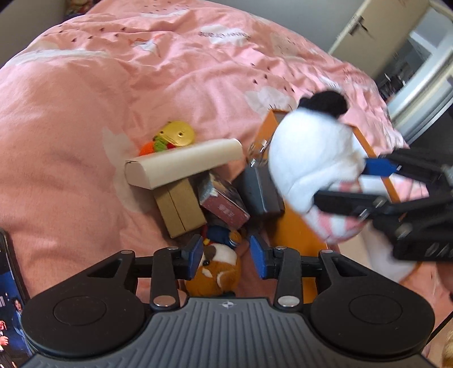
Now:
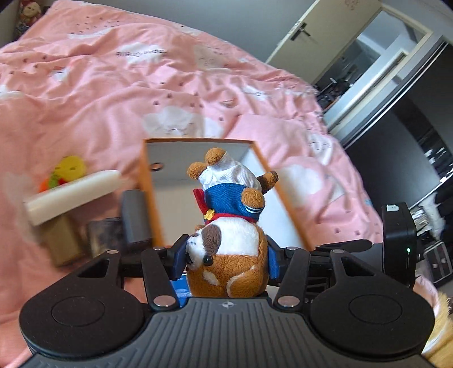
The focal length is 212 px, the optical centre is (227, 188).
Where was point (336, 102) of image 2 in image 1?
[392, 99]
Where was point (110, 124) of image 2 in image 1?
[214, 95]
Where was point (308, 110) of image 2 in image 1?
[375, 105]
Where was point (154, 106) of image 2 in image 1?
[253, 84]
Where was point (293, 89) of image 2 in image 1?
[359, 83]
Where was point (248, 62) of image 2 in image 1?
[317, 54]
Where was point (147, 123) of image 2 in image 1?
[251, 100]
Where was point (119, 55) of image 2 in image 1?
[202, 34]
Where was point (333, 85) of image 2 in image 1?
[387, 81]
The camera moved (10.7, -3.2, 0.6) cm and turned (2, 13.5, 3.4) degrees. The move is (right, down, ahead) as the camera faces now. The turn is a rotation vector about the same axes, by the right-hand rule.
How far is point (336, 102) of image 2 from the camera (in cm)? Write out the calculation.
In image 1: (392, 99)
Lens distortion: too large to triangulate
Depth by eye ≈ 303.4 cm
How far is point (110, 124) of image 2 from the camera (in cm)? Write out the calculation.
In image 1: (214, 95)
Lens distortion: too large to triangulate
Depth by eye ≈ 35.4 cm
